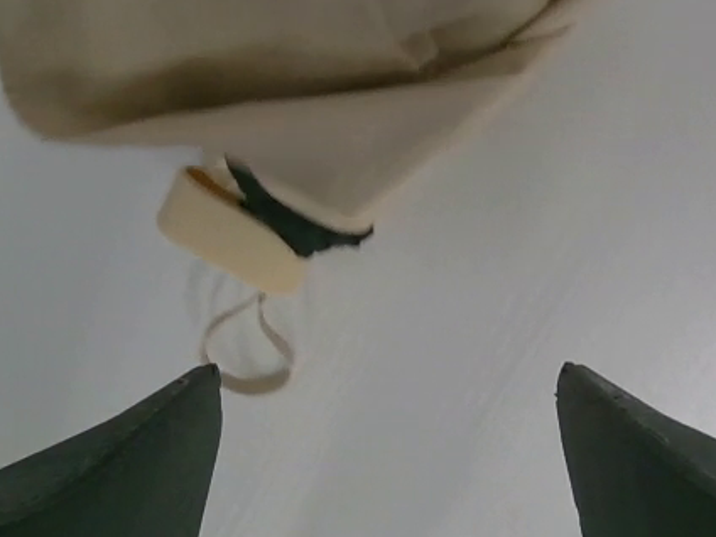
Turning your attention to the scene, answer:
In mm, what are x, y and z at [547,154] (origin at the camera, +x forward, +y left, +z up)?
(231, -67, 40)

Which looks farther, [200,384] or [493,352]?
[493,352]

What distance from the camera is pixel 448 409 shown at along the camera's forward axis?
0.859 feet

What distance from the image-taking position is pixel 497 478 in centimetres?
26.2

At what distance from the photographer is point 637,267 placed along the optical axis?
229 millimetres

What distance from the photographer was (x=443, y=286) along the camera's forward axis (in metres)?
0.252

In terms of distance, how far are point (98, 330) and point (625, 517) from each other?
257mm

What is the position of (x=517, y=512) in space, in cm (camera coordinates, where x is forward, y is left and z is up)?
(26.2, -6.6, -10.0)

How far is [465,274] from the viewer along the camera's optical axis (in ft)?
0.815

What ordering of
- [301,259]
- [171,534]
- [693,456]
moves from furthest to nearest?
1. [301,259]
2. [171,534]
3. [693,456]

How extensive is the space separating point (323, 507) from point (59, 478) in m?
0.218

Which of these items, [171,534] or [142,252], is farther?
[142,252]

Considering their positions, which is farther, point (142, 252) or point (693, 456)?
point (142, 252)

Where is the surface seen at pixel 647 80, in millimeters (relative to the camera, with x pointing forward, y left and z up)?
(217, -96, 63)

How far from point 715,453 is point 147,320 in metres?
0.250

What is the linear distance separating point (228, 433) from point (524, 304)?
14.3cm

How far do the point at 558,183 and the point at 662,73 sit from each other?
0.159 feet

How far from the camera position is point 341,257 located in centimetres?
26.2

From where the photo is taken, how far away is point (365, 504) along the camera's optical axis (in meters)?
0.282

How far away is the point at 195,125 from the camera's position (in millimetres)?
172

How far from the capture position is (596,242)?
232 mm

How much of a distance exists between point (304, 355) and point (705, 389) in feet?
0.510

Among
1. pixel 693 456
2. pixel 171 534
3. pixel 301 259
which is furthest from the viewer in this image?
pixel 301 259
